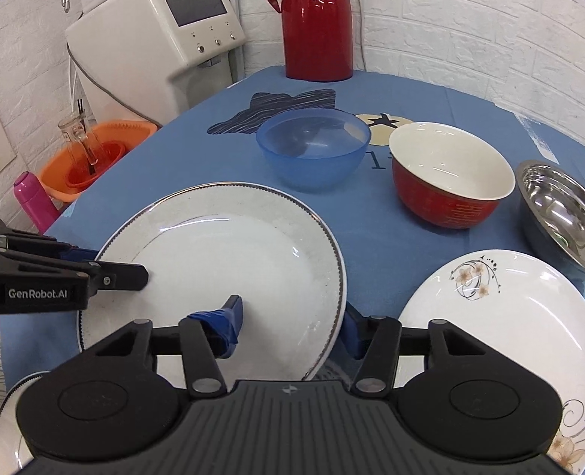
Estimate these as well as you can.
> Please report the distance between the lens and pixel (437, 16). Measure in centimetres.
36.1 centimetres
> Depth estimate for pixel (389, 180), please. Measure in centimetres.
25.3 centimetres
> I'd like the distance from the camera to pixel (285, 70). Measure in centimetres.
53.5 centimetres
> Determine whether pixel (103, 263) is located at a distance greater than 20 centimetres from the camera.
no
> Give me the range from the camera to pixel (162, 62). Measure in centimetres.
42.7 centimetres
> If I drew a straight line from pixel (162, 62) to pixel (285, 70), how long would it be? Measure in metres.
0.265 metres
